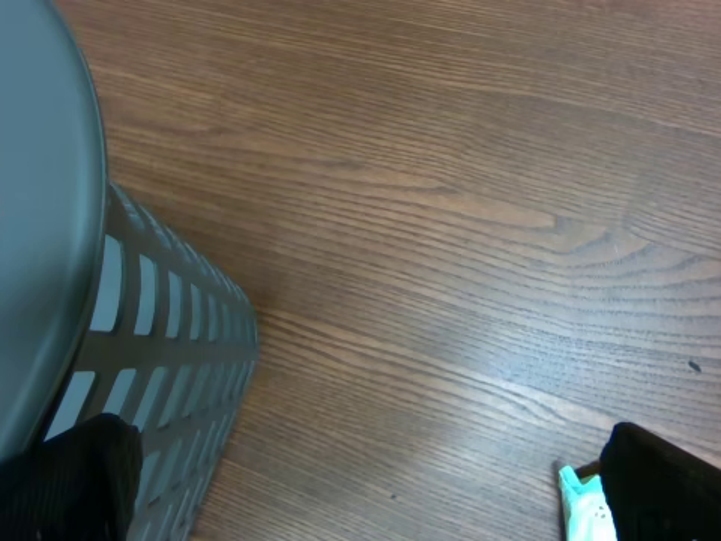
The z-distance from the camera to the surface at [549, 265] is 346 mm.
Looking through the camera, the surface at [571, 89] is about 368 mm away.
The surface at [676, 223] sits 341 mm from the camera.
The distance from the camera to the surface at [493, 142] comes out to 366 mm.
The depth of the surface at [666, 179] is 348 mm.
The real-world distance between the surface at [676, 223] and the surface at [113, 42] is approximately 473 mm.
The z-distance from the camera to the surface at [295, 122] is 387 mm.
